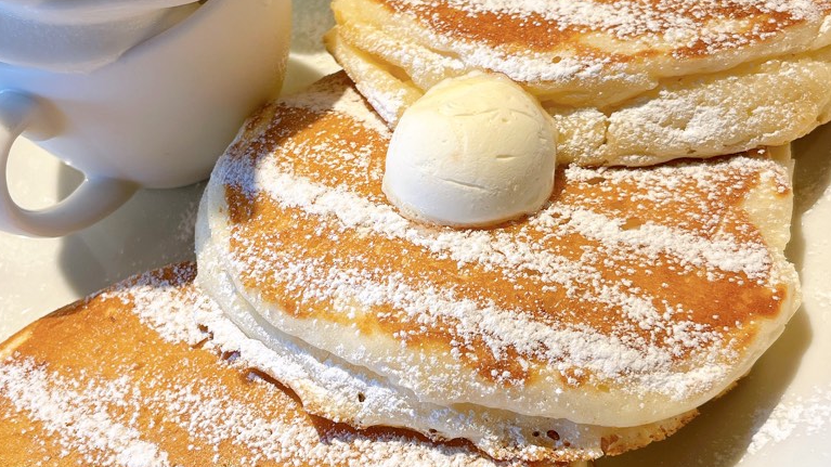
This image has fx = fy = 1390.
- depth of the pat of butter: 25.6 centimetres.
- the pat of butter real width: 3.4 centimetres.
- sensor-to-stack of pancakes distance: 25.5 centimetres.
